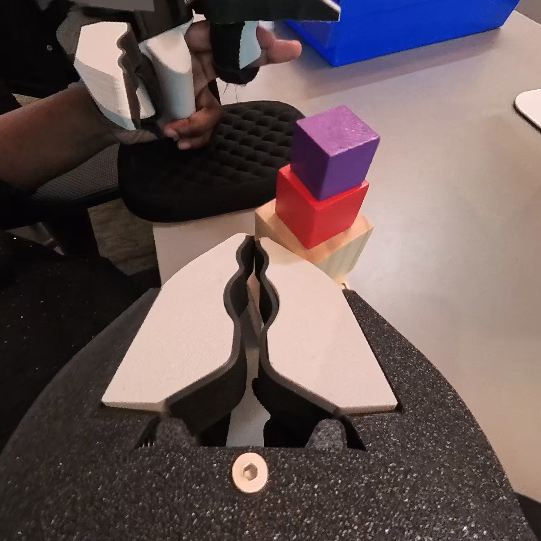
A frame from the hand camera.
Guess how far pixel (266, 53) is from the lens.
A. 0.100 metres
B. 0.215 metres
B. 0.215 metres
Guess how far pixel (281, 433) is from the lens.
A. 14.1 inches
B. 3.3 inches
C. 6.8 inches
C. 6.8 inches
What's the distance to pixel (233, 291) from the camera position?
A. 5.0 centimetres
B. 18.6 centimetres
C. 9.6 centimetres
C. 9.6 centimetres
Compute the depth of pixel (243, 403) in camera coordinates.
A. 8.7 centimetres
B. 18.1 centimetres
B. 18.1 centimetres
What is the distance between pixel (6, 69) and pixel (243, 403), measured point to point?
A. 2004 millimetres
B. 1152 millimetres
B. 1152 millimetres
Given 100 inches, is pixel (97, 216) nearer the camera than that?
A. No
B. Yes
B. Yes
